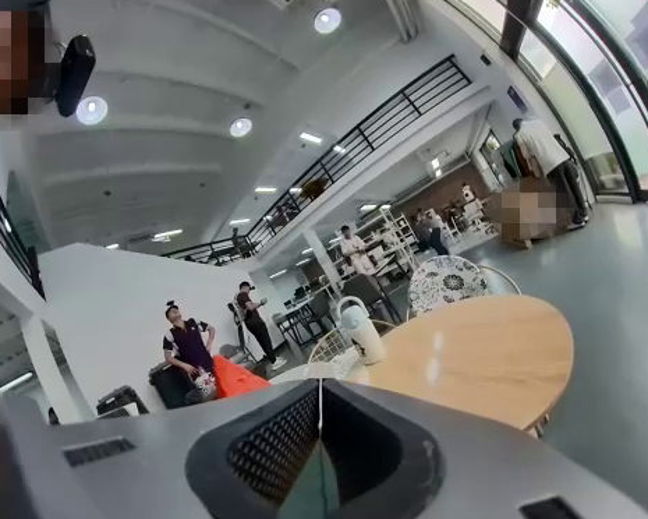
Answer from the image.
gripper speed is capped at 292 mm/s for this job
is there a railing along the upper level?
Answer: yes, a dark railing runs along the upper level.
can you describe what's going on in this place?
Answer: it's a big open indoor space with white walls, a high ceiling and an upper level. several people are standing around, and there's a wooden table with chairs near the camera. tall windows let in light on the right.
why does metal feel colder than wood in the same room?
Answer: metal conducts heat away from your skin faster than wood does.
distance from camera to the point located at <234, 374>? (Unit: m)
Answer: 0.13
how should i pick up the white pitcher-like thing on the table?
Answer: grip its handle and keep it upright
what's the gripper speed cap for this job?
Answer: 292 mm/s
